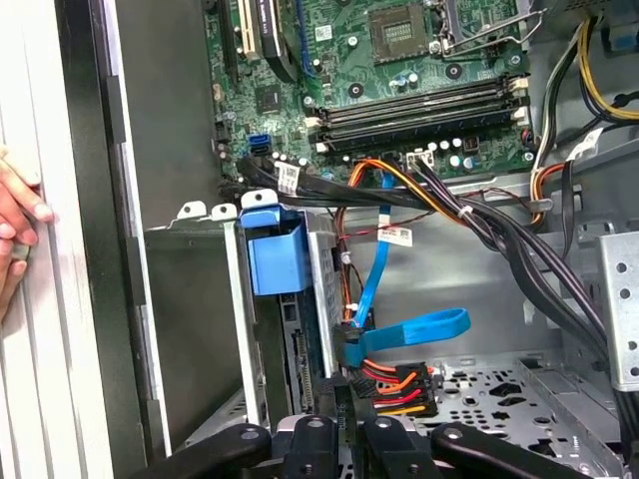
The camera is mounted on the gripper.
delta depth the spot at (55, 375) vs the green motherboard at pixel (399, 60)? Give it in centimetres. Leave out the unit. 8.6
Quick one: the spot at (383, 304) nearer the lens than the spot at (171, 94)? No.
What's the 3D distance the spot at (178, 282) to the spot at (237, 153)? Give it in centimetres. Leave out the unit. 13.3
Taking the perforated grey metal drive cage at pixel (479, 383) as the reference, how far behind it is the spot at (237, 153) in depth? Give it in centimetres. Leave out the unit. 5.0
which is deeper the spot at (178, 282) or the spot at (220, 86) spot at (220, 86)
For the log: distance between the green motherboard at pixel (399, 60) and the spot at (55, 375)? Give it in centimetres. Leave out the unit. 43.7
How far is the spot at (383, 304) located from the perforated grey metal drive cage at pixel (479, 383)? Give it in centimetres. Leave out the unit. 9.3
